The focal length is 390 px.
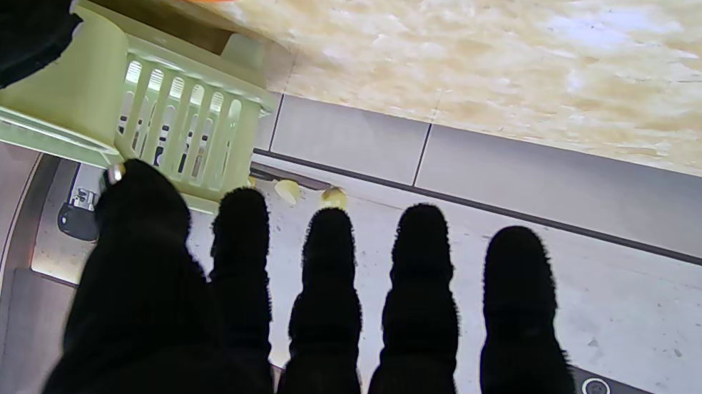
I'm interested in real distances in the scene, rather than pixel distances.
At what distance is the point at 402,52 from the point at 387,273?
0.322 metres

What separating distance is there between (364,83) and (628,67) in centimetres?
26.5

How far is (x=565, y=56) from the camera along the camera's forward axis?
0.293 meters

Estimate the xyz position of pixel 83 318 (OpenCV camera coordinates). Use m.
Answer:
(-0.042, 0.019, 0.058)

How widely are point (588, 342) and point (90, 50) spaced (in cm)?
62.7

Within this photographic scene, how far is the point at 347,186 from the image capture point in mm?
603

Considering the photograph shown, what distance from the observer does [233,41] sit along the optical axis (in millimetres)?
426

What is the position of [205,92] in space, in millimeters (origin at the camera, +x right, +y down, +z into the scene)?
(-151, -108, 406)

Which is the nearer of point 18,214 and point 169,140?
point 169,140

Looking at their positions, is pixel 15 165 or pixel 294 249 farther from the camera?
pixel 15 165

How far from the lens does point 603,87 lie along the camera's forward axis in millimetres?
320

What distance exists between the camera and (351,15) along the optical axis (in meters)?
0.321

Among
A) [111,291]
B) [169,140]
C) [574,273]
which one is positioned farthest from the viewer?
[574,273]

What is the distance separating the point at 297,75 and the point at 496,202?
1.044 ft

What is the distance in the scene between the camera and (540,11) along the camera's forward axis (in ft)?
0.821

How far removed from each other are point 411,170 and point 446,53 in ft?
0.831

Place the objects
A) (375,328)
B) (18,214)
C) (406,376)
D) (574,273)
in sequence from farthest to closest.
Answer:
(18,214)
(375,328)
(574,273)
(406,376)

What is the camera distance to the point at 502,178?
1.797ft

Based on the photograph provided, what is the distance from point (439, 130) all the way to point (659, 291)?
1.138 ft

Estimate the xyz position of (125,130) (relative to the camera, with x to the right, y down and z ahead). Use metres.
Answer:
(-0.210, -0.061, 0.359)

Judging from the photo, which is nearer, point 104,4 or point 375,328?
point 104,4

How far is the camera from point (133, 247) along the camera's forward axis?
0.212 ft

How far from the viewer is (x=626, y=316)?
19.49 inches
